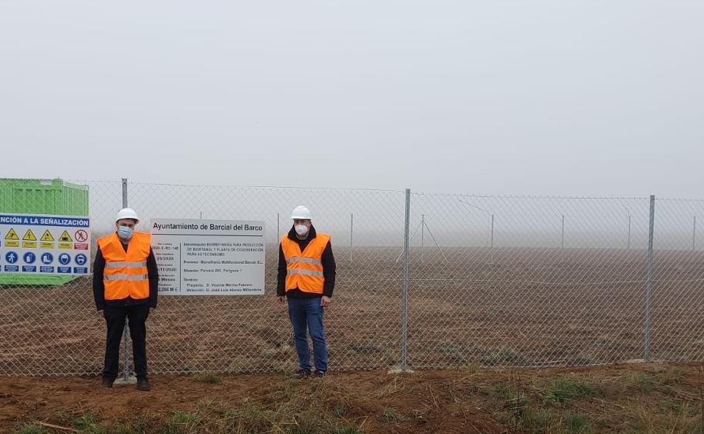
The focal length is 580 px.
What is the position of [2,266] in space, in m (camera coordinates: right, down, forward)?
(-3.69, 0.53, 5.91)

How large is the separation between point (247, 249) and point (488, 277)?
49.8ft

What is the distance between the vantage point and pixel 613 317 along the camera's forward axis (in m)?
12.3

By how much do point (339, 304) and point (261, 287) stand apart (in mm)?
6271

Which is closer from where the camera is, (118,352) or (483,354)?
(118,352)

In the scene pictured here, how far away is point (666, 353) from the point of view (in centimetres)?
872

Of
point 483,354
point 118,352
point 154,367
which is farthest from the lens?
point 483,354

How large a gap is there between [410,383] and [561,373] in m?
2.06

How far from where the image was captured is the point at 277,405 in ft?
17.8

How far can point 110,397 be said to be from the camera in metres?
5.45

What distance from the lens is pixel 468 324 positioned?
35.3 feet

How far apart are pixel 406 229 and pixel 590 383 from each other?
260cm

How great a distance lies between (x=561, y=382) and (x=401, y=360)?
6.45 feet

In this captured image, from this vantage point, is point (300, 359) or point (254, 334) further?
point (254, 334)

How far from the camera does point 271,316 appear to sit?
11.1 m

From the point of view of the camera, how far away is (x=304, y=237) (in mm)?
6296

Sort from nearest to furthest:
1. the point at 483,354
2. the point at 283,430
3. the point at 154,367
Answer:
the point at 283,430
the point at 154,367
the point at 483,354

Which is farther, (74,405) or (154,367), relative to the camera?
(154,367)

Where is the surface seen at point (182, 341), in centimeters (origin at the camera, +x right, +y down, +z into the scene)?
(-257, 189, 864)

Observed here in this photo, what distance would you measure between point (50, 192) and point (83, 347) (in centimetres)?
621

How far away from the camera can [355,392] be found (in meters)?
5.99

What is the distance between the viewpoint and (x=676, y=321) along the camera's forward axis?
11623mm

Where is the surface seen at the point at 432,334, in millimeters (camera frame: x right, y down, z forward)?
(1307, 1930, 9648)
